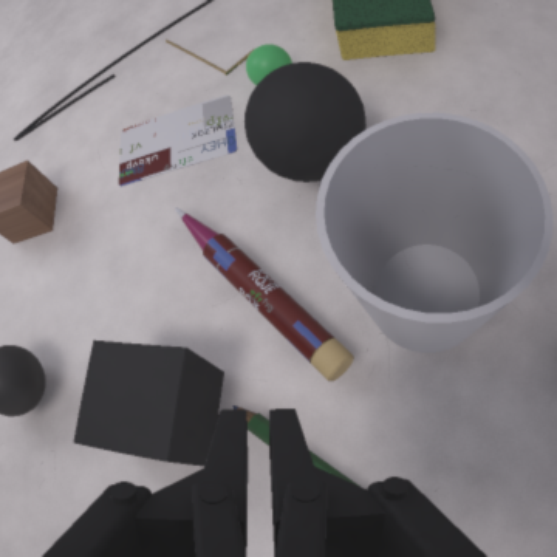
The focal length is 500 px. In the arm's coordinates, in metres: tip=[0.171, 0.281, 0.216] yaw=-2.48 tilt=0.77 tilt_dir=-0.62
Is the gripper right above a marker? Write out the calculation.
Marker: pixel (271, 300)
Spot straight below the gripper: (333, 459)
Offset right in the image: about -0.023 m
Offset up in the image: about 0.078 m
Image right, in the arm's axes = (cos(yaw), sin(yaw)) = (cos(-2.48), sin(-2.48)) = (-0.789, -0.614)
Image up, in the arm's axes = (-sin(yaw), cos(yaw)) = (0.614, -0.789)
Move = offset right * image right + offset up * image up = -0.023 * (-0.789, -0.614) + 0.078 * (0.614, -0.789) = (0.066, -0.047) m
New position = tip + move = (0.171, 0.281) + (0.066, -0.047) = (0.237, 0.234) m
Length of the move = sqrt(0.066^2 + (-0.047)^2) = 0.081 m
Lined up (within 0.02 m)? 0.081 >= 0.02, so no
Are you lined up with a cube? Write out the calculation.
Cube: pixel (149, 403)
Spot straight below the gripper: (333, 459)
Offset right in the image: about -0.071 m
Offset up in the image: about 0.024 m
Image right, in the arm's axes = (cos(yaw), sin(yaw)) = (cos(-2.48), sin(-2.48)) = (-0.789, -0.614)
Image up, in the arm's axes = (-sin(yaw), cos(yaw)) = (0.614, -0.789)
Move = offset right * image right + offset up * image up = -0.071 * (-0.789, -0.614) + 0.024 * (0.614, -0.789) = (0.071, 0.025) m
New position = tip + move = (0.171, 0.281) + (0.071, 0.025) = (0.242, 0.306) m
Length of the move = sqrt(0.071^2 + 0.025^2) = 0.075 m
Lined up (within 0.02 m)? 0.075 >= 0.02, so no
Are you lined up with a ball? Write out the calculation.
Ball: pixel (302, 119)
Spot straight below the gripper: (333, 459)
Offset right in the image: about 0.005 m, ignoring height (the point only appears left of the landing spot because of the viewpoint)
Offset up in the image: about 0.152 m
Image right, in the arm's axes = (cos(yaw), sin(yaw)) = (cos(-2.48), sin(-2.48)) = (-0.789, -0.614)
Image up, in the arm's axes = (-sin(yaw), cos(yaw)) = (0.614, -0.789)
Move = offset right * image right + offset up * image up = 0.005 * (-0.789, -0.614) + 0.152 * (0.614, -0.789) = (0.089, -0.123) m
New position = tip + move = (0.171, 0.281) + (0.089, -0.123) = (0.260, 0.158) m
Length of the move = sqrt(0.089^2 + (-0.123)^2) = 0.152 m
Lined up (within 0.02 m)? 0.152 >= 0.02, so no
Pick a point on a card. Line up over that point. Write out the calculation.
Card: pixel (177, 140)
Spot straight below the gripper: (333, 459)
Offset right in the image: about -0.089 m
Offset up in the image: about 0.209 m
Image right, in the arm's axes = (cos(yaw), sin(yaw)) = (cos(-2.48), sin(-2.48)) = (-0.789, -0.614)
Image up, in the arm's axes = (-sin(yaw), cos(yaw)) = (0.614, -0.789)
Move = offset right * image right + offset up * image up = -0.089 * (-0.789, -0.614) + 0.209 * (0.614, -0.789) = (0.199, -0.110) m
New position = tip + move = (0.171, 0.281) + (0.199, -0.110) = (0.370, 0.171) m
Length of the move = sqrt(0.199^2 + (-0.110)^2) = 0.227 m
Lined up before the move (within 0.02 m)? 0.227 >= 0.02, so no
